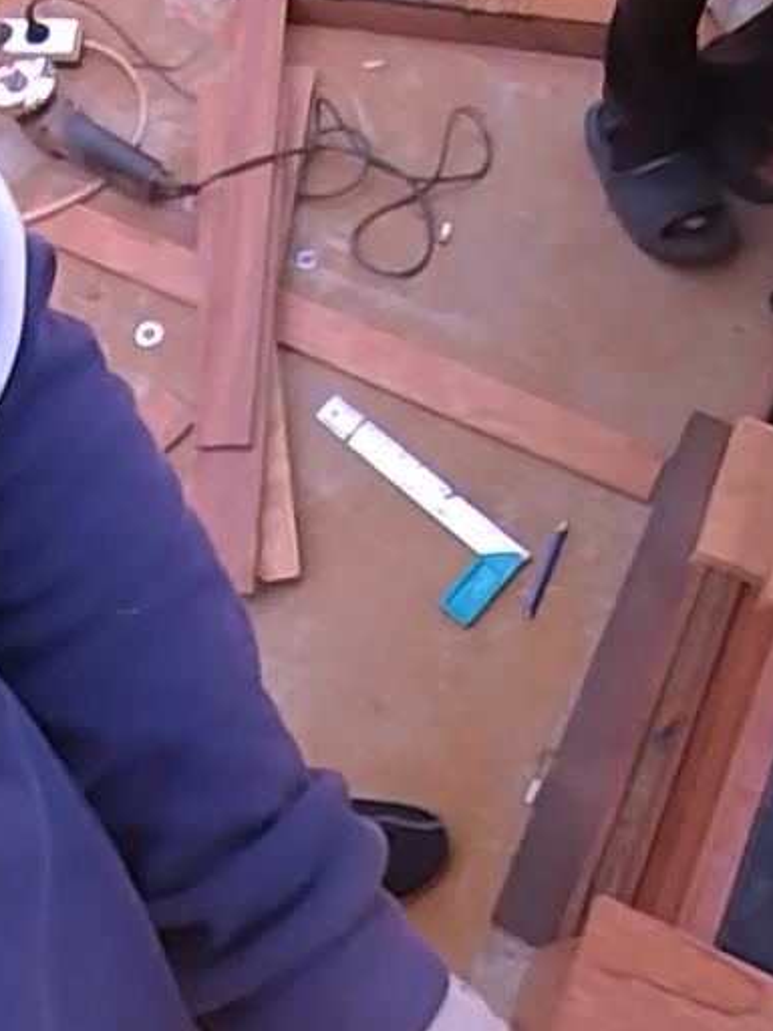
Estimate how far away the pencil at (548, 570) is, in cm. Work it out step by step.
Edge pixels: (566, 521), (526, 617)
Actual size across the view ≈ 11.7 cm
Size in the image = sqrt((566 - 526)^2 + (617 - 521)^2) = 104 px
Focal length ≈ 1200 px
Depth = focal length * actual size / size in the image = 1200 * 11.7 / 104 = 135.0 cm
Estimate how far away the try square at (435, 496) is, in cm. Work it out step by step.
Edge pixels: (316, 411), (513, 579)
Actual size across the view ≈ 29.9 cm
Size in the image = sqrt((513 - 316)^2 + (579 - 411)^2) = 259 px
Depth = focal length * actual size / size in the image = 1200 * 29.9 / 259 = 138.5 cm
